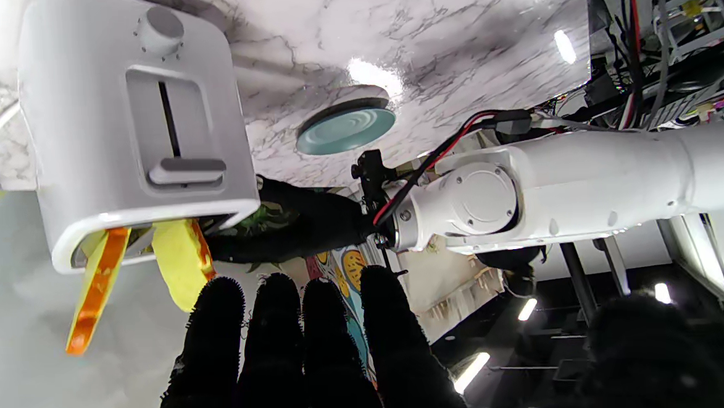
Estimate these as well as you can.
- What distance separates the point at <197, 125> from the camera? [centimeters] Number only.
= 23.5
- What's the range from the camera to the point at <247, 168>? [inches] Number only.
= 10.1
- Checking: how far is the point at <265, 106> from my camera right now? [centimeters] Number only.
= 46.1
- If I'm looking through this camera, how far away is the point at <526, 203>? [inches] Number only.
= 13.7
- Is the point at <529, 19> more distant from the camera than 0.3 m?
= yes
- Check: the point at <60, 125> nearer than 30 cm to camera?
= yes
